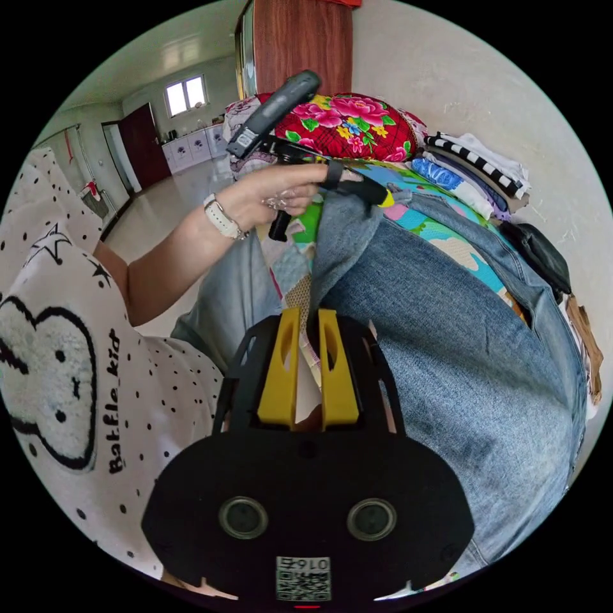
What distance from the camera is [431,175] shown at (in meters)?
0.452

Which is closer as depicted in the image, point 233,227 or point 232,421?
point 232,421

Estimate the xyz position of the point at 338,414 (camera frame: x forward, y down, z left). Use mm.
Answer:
(60, 39, -11)

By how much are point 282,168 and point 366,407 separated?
0.751 ft

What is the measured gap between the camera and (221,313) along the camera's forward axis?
1.200 ft

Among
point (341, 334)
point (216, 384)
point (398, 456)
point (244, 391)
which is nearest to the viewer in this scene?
point (398, 456)

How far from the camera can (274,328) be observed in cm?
9.7

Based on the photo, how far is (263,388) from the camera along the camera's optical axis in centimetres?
7.0

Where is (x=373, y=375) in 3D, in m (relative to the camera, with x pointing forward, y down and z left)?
(0.073, 0.028, -0.028)

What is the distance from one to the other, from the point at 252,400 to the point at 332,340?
1.96 inches

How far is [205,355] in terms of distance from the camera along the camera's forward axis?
0.336m

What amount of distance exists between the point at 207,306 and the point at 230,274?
90 mm

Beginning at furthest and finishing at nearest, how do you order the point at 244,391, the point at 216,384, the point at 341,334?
the point at 216,384
the point at 341,334
the point at 244,391

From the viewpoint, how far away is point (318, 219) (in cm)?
29.5

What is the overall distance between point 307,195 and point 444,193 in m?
0.585

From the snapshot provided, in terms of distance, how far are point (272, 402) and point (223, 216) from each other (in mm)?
214

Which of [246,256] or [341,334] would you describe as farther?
[246,256]

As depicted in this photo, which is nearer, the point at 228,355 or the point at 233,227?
the point at 233,227

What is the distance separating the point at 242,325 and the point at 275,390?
328mm

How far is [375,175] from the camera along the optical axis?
0.446 m

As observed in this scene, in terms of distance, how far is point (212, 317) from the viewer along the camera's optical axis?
36.2 cm

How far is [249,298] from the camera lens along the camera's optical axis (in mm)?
382

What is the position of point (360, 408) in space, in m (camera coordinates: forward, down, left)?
(0.061, 0.037, -0.020)
